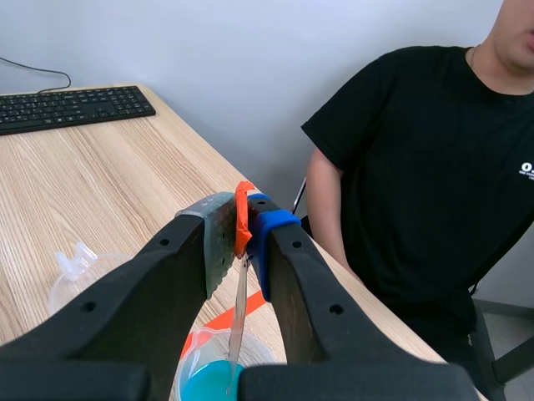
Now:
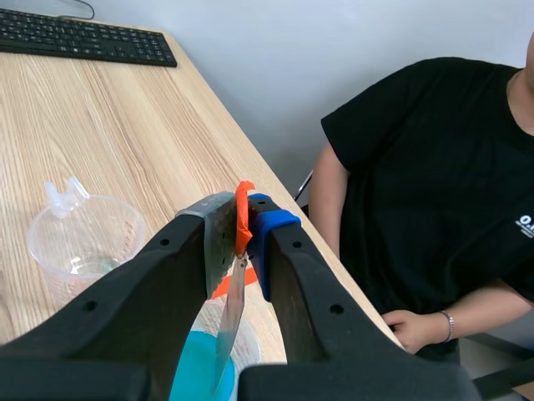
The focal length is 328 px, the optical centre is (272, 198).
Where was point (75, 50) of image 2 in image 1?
[59, 120]
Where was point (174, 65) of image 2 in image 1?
[153, 113]
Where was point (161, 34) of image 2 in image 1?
[136, 87]
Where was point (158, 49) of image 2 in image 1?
[136, 102]
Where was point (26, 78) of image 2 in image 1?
[19, 156]
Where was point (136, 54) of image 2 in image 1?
[116, 111]
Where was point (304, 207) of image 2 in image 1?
[303, 219]
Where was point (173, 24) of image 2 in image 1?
[144, 76]
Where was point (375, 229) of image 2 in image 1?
[372, 227]
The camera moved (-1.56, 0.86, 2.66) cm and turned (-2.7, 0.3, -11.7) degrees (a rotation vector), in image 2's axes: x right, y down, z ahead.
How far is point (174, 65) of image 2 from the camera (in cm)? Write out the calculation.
In image 1: (153, 113)
Lens distortion: small
With the camera's turn undone = (153, 113) rotated by (2.7, -0.3, 11.7) degrees = (171, 73)
Parallax in y = 73 - 65 = 8 px, too small to triangulate
Estimated depth ≈ 70.4 cm
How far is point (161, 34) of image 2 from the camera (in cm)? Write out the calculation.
In image 1: (136, 87)
Lens distortion: small
With the camera's turn undone = (136, 87) rotated by (2.7, -0.3, 11.7) degrees = (159, 43)
Parallax in y = 43 - 34 = 9 px, too small to triangulate
Estimated depth ≈ 74.1 cm
